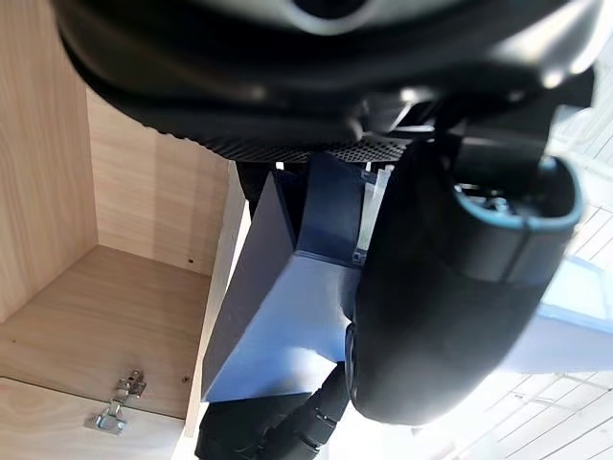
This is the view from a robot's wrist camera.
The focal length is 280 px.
The estimated depth of the spot at (39, 180) from the camera is 48.8 centimeters.
The spot at (325, 276) lies at roughly 8.4 centimeters from the camera.
Relative to the camera, the spot at (417, 178) sits at a depth of 5.1 centimeters.
How much farther the spot at (348, 306) is than the spot at (389, 412) from the camera: 2.3 centimeters.
The spot at (78, 174) has a depth from the camera of 57.5 centimeters.
The z-distance from the camera to the spot at (142, 402) is 47.6 centimeters.
